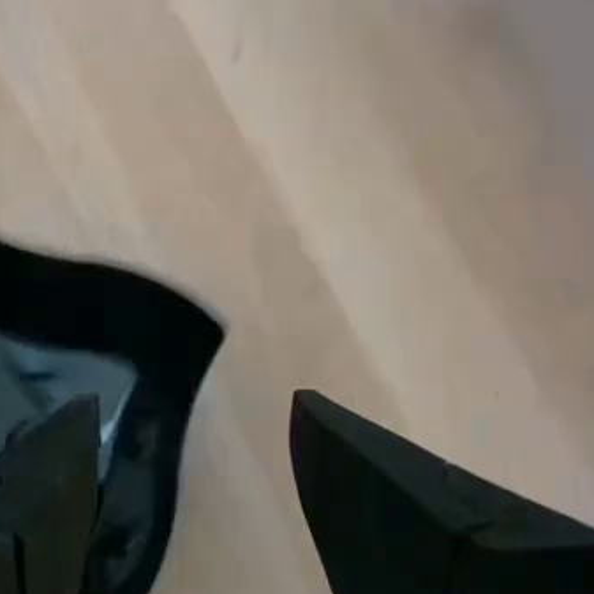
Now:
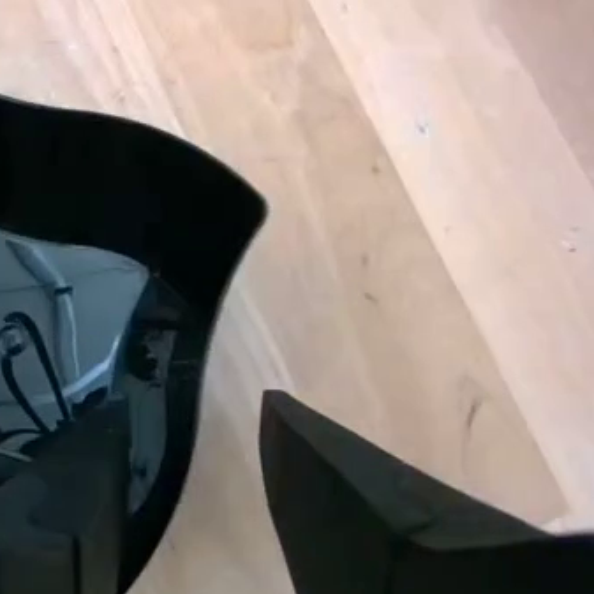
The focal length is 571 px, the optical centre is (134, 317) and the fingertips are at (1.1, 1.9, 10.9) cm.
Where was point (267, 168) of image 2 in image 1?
[229, 290]
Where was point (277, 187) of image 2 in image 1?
[237, 306]
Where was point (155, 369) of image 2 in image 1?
[145, 453]
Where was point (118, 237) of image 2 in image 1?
[112, 346]
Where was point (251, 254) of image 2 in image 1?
[214, 365]
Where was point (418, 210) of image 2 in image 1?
[353, 327]
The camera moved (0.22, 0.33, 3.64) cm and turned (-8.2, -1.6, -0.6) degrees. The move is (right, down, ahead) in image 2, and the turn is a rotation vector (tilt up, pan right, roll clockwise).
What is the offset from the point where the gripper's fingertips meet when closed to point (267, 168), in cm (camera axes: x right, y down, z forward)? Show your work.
In image 1: (229, 290)
Lens distortion: small
Corrected for the turn = (229, 290) rotated by (8.2, 1.6, 0.6) degrees = (248, 208)
Shift in y = 208 - 168 = 40 px
Pixels from centre = 208 - 317 = -109 px
Depth = (focal length × move down - pixels from centre × move ahead) / shift = (571 × 0.33 - (-109) × 3.64) / 40 = (188.43 - (-396.76)) / 40 = 585.19 / 40 = 14.6 cm
Right of the camera = (x - centre x) × depth / focal length = (267 - 134) × 14.6 / 571 = 3.4 cm
Down from the camera = (y - centre y) × depth / focal length = (168 - 317) × 14.6 / 571 = -3.8 cm
Offset = (right, down, depth) - fingertips = (3.4, -3.8, 14.6) - (1.1, 1.9, 10.9) = (2.3, -5.7, 3.7) cm
Between the fingers? no
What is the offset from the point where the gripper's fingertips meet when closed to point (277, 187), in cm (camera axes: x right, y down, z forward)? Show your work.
In image 1: (237, 306)
Lens distortion: small
Corrected for the turn = (237, 306) rotated by (8.2, 1.6, 0.6) degrees = (256, 224)
Shift in y = 224 - 187 = 37 px
Pixels from centre = 224 - 317 = -93 px
Depth = (focal length × move down - pixels from centre × move ahead) / shift = (571 × 0.33 - (-93) × 3.64) / 37 = (188.43 - (-338.52)) / 37 = 526.95 / 37 = 14.2 cm
Right of the camera = (x - centre x) × depth / focal length = (277 - 134) × 14.2 / 571 = 3.6 cm
Down from the camera = (y - centre y) × depth / focal length = (187 - 317) × 14.2 / 571 = -3.2 cm
Offset = (right, down, depth) - fingertips = (3.6, -3.2, 14.2) - (1.1, 1.9, 10.9) = (2.5, -5.1, 3.3) cm
Between the fingers? no
